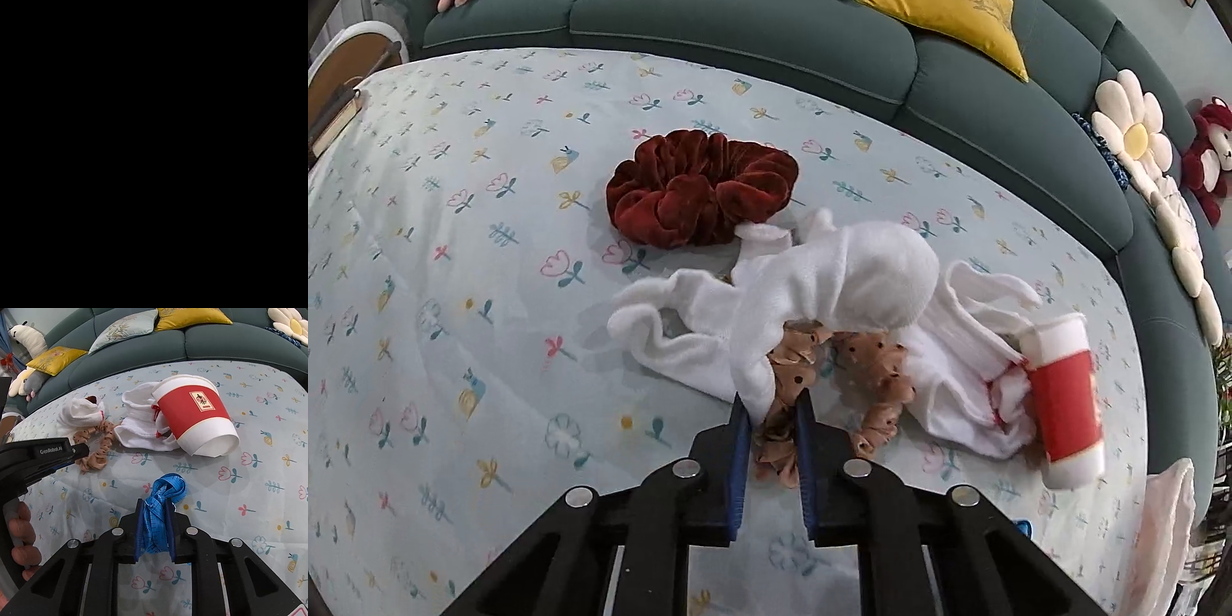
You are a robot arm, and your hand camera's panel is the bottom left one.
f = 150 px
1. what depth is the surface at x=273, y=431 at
13.2 centimeters from the camera.
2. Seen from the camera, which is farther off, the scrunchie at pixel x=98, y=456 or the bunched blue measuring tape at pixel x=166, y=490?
The scrunchie, by depth.
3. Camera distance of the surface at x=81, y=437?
I'd estimate 18.3 centimeters.
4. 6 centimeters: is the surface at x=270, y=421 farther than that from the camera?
yes
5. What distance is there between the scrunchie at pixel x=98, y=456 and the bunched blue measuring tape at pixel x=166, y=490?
About 9.8 centimeters.
